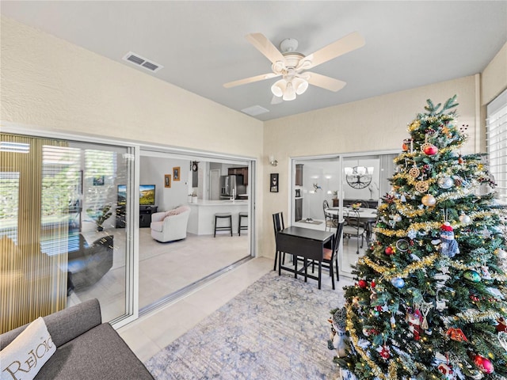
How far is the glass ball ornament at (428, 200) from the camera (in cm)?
118.6
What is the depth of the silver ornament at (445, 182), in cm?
117.4
